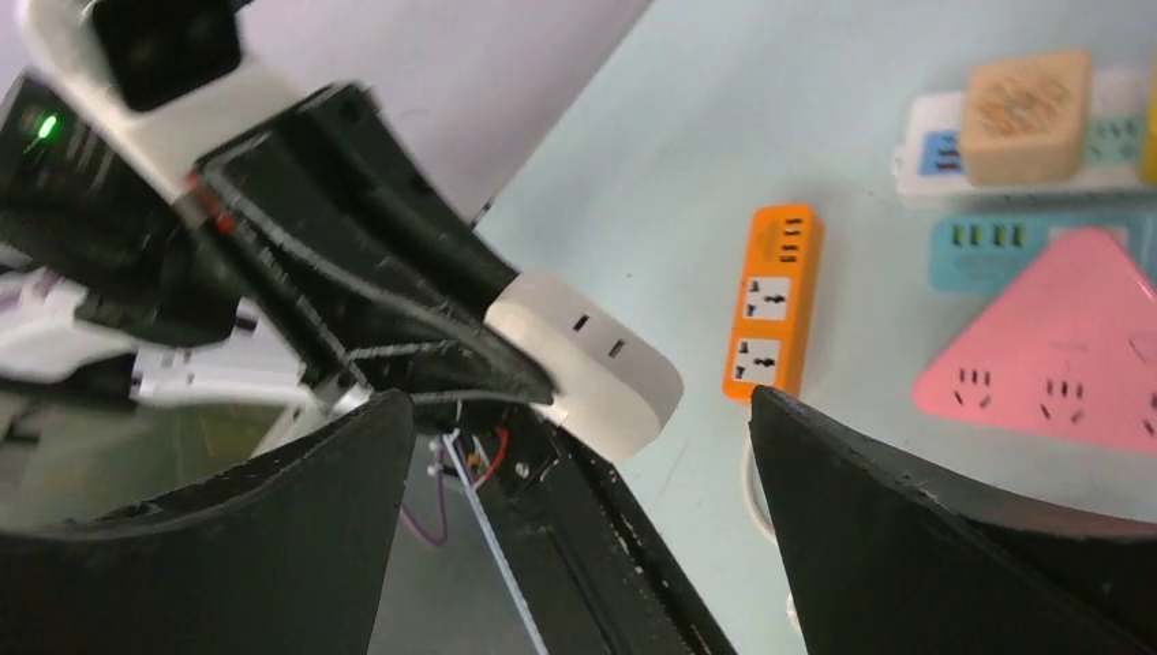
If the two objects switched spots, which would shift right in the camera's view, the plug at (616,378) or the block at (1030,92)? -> the plug
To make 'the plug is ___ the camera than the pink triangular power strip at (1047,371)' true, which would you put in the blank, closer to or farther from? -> closer to
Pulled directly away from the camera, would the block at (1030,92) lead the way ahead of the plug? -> yes
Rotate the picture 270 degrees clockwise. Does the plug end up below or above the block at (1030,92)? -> below
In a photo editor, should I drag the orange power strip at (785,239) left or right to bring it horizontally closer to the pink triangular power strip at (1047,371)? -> right
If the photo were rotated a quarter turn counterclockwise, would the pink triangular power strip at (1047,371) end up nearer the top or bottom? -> top
